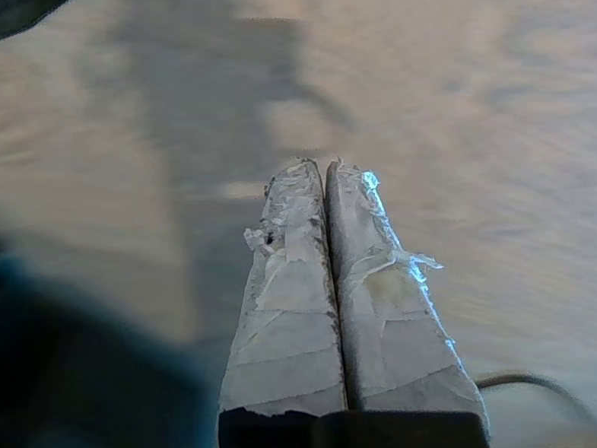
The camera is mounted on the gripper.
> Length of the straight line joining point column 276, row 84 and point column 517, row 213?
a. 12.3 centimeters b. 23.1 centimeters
b.
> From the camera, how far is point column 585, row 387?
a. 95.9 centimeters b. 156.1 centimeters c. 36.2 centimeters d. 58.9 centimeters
d.
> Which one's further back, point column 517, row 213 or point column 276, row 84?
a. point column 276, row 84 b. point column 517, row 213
b.
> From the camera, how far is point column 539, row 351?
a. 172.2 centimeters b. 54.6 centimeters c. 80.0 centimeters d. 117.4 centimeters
b.
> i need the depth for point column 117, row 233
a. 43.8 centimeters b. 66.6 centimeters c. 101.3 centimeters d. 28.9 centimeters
a.
